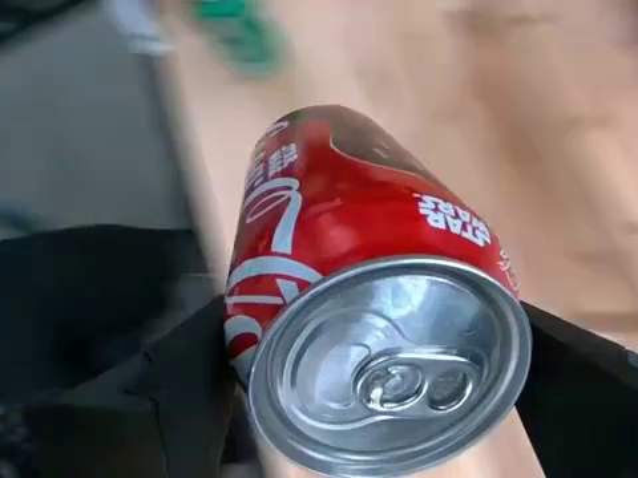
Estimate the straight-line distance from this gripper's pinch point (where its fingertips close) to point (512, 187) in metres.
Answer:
0.34

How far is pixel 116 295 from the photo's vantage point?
0.48 m

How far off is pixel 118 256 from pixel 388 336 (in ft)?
1.58

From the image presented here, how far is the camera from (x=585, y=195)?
1.247ft

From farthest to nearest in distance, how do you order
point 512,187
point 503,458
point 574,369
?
point 512,187 → point 503,458 → point 574,369

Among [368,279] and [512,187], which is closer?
[368,279]

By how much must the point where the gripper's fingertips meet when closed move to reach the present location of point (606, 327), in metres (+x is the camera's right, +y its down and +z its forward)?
(0.231, 0.057, 0.247)

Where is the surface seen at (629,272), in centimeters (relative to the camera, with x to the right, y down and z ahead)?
(26.9, 2.9, 35.9)

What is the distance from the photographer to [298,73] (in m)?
0.48

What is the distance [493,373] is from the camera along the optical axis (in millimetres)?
83

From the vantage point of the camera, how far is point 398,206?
0.08 metres

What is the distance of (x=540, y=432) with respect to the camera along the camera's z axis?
0.264 feet

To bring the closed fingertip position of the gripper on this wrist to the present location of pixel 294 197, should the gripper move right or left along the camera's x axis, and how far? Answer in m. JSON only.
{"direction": "left", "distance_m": 0.021}

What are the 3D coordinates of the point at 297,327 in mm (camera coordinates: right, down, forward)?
(-4, 15, 75)

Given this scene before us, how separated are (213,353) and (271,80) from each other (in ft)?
1.50

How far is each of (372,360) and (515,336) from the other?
2.7 cm

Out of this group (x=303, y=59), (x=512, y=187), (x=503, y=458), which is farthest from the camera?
(x=303, y=59)

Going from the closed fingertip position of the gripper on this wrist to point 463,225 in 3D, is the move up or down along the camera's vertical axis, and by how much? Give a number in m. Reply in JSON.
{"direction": "up", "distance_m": 0.021}

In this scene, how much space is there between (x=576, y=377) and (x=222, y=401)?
6.4cm

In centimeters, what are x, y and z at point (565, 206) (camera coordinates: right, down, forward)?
(22.6, -3.0, 38.3)

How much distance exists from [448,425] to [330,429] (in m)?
0.03

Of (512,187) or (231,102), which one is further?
(231,102)

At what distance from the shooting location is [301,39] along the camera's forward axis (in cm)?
49.0

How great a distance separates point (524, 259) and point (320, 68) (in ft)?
0.96

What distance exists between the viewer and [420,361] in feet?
0.26

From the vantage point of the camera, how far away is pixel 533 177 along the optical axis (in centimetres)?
39.5
